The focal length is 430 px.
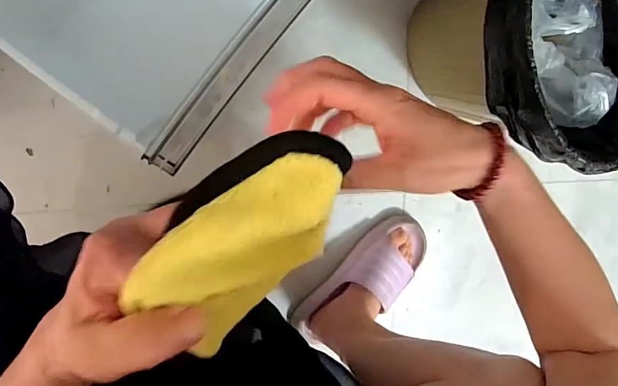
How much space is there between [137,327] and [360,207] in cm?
52.7

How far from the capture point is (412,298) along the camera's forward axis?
2.383 ft

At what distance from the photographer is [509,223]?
274 mm

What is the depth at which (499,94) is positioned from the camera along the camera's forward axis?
0.410m

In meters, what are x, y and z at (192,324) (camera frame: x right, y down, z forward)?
(-0.046, 0.053, 0.165)

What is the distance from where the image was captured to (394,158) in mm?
254

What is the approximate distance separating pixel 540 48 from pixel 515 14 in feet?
0.400

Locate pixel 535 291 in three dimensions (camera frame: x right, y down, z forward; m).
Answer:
(0.173, 0.072, 0.290)

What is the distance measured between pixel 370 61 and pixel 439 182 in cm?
38.8

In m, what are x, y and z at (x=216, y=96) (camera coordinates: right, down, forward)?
(-0.083, -0.088, 0.381)

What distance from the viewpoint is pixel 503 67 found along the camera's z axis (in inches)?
15.30

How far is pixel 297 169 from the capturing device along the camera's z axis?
0.172 meters

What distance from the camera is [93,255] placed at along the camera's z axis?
16.8 cm

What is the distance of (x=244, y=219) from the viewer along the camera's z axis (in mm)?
165

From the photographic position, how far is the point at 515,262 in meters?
0.293
